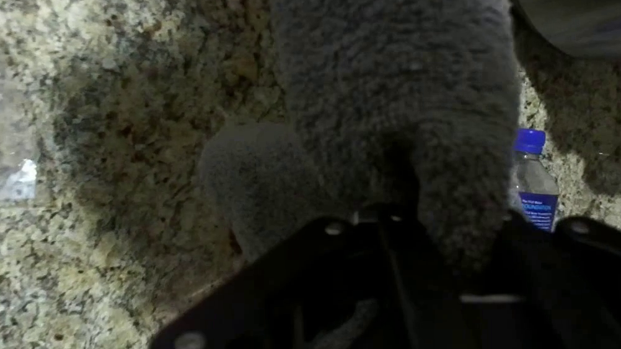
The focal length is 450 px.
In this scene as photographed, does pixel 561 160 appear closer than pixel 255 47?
No

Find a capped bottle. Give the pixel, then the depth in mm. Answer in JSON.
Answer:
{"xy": [532, 180], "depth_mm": 418}

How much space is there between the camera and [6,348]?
0.386 m

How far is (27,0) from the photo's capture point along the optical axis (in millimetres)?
336

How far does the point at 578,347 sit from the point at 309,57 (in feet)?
0.326

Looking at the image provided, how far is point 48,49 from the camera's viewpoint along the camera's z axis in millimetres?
346

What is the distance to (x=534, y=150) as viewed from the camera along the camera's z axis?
41.9 cm

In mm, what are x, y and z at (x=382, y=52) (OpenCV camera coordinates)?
(20, -34, 123)

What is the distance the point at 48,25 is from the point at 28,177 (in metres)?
0.114

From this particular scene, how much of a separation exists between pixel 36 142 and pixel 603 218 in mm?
585

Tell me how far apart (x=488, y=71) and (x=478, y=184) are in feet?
0.100

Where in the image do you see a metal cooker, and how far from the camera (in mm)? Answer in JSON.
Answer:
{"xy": [603, 1], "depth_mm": 320}

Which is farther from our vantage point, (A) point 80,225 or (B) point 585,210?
(B) point 585,210

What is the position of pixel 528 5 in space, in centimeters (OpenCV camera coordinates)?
(19.2, -14.9, 38.2)

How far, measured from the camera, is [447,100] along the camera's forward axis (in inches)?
4.70

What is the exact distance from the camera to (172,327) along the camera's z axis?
0.295 ft

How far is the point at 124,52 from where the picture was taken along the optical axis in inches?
14.09

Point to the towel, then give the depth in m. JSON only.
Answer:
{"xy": [393, 44], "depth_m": 0.121}

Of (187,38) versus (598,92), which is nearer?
(187,38)

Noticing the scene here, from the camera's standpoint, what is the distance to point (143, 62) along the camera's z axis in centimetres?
36.3
